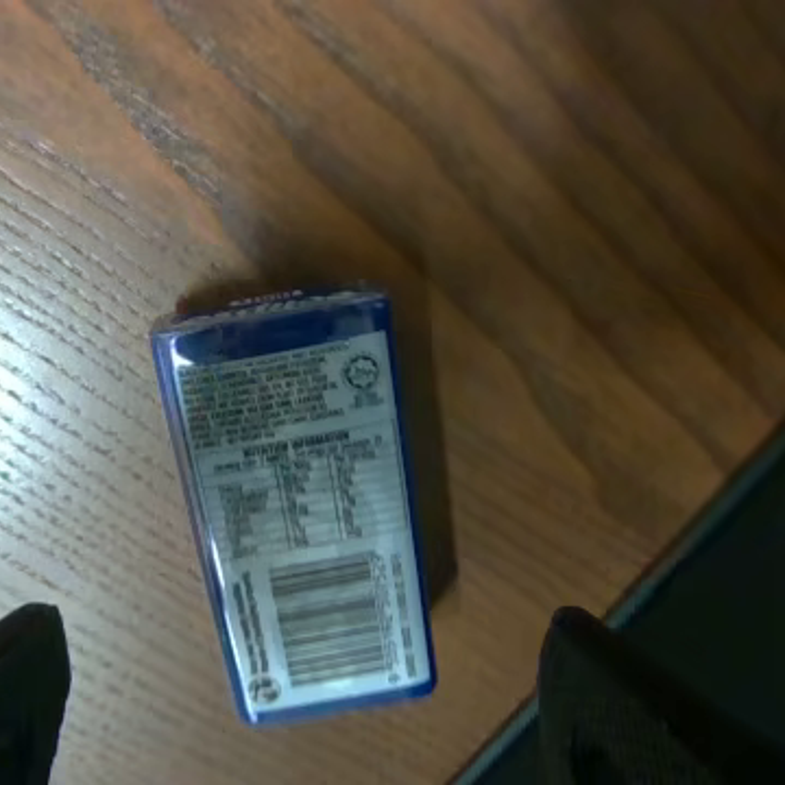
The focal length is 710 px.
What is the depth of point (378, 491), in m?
0.119
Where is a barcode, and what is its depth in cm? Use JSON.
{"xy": [323, 589], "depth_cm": 12.3}
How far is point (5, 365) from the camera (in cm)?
13.2
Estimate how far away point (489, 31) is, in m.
0.122
